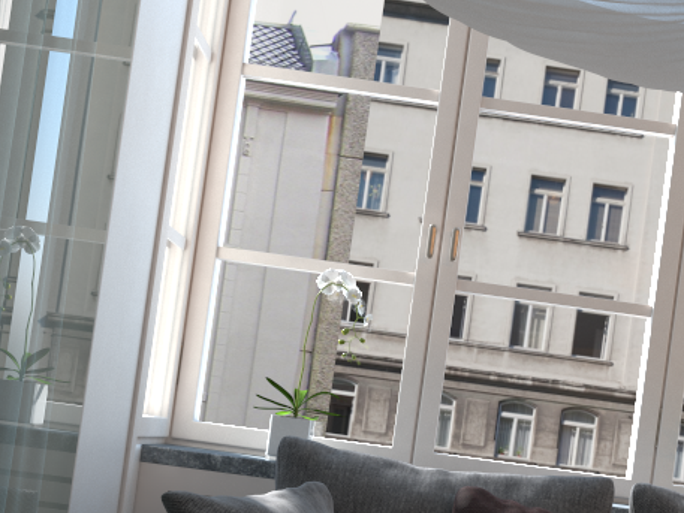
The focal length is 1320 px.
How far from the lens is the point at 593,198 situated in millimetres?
58766

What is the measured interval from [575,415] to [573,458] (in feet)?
6.31

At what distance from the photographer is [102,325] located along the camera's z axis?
294cm

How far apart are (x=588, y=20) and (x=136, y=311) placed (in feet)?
6.13

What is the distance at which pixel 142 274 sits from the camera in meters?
3.26

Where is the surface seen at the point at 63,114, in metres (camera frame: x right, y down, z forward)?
(-0.50, -0.25, 2.50)

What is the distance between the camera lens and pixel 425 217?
12.5 feet

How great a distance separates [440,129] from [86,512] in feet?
5.05

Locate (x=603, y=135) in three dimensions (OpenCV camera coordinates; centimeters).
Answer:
(1163, -538, 5894)

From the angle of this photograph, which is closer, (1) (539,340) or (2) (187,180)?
(2) (187,180)

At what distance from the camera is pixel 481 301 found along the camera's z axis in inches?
2360

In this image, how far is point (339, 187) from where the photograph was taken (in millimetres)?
61610

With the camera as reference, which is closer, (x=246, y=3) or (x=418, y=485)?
(x=418, y=485)

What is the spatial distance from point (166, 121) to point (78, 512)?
3.26 feet

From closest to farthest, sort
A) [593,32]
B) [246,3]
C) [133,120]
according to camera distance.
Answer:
[593,32], [133,120], [246,3]

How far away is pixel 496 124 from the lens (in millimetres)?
60746

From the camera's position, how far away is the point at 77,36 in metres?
2.54

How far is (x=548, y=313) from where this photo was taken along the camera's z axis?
5876 centimetres

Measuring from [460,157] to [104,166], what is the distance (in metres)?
1.31

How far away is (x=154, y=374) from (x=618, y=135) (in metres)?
44.2

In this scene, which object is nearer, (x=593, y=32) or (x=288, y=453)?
(x=593, y=32)

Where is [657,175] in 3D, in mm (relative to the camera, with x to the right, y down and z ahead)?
(13822, -3567, 57762)

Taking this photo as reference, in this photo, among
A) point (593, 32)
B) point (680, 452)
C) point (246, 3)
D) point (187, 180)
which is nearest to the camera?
point (593, 32)
